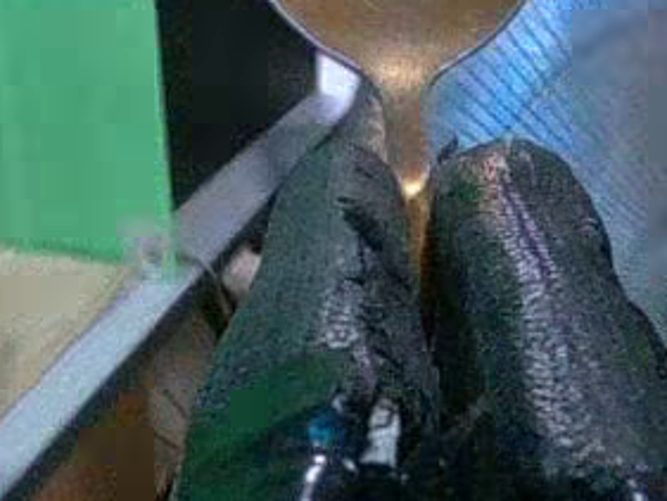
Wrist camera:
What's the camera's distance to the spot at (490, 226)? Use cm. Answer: 7.9
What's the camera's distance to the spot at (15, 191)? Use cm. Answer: 43.4
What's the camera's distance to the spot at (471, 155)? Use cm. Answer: 9.3
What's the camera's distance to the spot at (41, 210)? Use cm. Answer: 43.5
